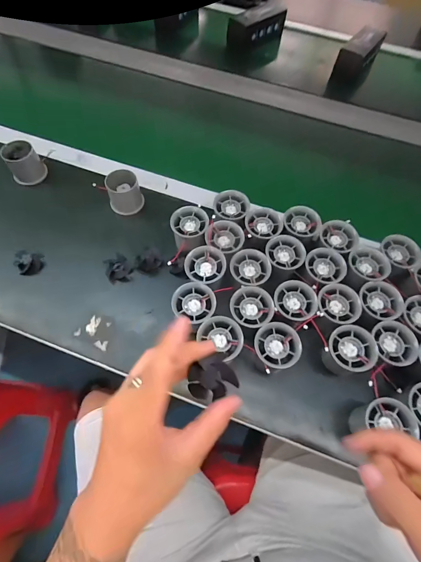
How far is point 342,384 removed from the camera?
15.92 inches

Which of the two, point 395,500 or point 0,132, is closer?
point 395,500

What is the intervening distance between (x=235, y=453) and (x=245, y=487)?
0.25 metres

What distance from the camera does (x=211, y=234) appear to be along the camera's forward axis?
1.482 feet

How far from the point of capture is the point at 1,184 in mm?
549

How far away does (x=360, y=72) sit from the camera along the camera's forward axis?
2.497ft

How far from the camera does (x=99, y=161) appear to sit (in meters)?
0.56

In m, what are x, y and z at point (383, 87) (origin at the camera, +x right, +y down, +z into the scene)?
(0.612, -0.684, 1.082)

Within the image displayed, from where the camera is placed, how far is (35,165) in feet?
1.75

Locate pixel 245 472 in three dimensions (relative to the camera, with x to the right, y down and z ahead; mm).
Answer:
(71, 391, 624)

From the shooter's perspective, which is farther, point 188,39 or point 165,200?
point 188,39

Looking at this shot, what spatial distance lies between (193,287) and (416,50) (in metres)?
1.12

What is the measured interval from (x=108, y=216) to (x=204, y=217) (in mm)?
180

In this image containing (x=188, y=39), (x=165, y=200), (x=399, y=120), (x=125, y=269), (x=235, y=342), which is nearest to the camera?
(x=235, y=342)

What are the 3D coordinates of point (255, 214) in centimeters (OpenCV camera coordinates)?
(6.9, -10.2, 46.8)

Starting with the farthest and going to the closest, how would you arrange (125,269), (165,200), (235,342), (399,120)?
(399,120), (165,200), (125,269), (235,342)

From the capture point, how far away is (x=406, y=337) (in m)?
0.39

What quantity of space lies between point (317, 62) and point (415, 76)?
411mm

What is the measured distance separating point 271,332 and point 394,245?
0.24 m

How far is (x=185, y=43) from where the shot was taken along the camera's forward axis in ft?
2.78

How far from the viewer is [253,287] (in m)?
0.41

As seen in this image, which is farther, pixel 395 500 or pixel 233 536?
pixel 233 536

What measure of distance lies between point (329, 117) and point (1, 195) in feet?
2.49
